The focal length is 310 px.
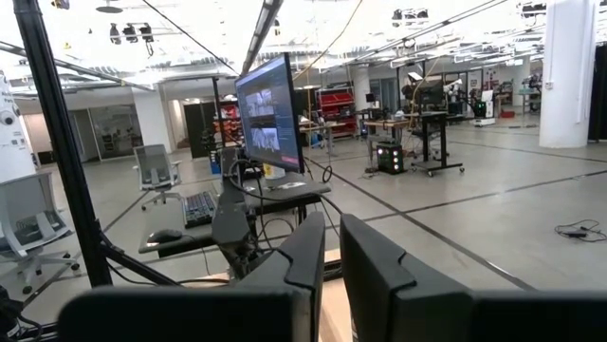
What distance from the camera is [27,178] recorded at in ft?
9.540

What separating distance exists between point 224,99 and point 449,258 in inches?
198.31

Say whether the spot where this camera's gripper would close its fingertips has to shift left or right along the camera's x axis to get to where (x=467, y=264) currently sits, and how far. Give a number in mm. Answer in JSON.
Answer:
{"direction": "right", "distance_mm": 1398}

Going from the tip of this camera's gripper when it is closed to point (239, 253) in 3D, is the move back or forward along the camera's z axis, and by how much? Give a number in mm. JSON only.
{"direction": "forward", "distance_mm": 446}

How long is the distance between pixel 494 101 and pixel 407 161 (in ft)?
9.280

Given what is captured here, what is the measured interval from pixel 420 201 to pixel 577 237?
168.8cm

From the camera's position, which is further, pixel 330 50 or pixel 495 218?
pixel 330 50

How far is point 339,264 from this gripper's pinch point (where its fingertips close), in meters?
0.929

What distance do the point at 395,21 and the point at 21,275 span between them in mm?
6584

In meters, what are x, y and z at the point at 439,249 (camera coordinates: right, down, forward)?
(1.298, 0.738, 2.953)

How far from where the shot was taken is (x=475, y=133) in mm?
7313

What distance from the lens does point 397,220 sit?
3.707 m

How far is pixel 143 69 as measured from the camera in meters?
5.725

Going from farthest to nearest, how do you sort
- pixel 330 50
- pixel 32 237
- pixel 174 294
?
pixel 330 50, pixel 32 237, pixel 174 294

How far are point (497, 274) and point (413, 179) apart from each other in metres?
2.948

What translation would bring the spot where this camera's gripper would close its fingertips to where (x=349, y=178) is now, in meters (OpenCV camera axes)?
(0.825, 0.084, 5.684)

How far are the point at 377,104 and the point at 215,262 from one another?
4.997 m

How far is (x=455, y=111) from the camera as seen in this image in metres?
6.913

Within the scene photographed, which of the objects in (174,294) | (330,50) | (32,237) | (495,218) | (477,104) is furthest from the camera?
(477,104)

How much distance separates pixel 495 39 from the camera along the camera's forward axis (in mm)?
6354

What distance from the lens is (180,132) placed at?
20.834ft

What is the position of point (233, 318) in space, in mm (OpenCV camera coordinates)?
(-8, 17, 36)

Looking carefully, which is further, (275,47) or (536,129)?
(536,129)

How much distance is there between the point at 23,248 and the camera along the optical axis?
109.68 inches

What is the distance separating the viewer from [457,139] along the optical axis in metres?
7.366

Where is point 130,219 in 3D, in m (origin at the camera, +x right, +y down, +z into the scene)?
(-2.632, 0.711, 4.605)
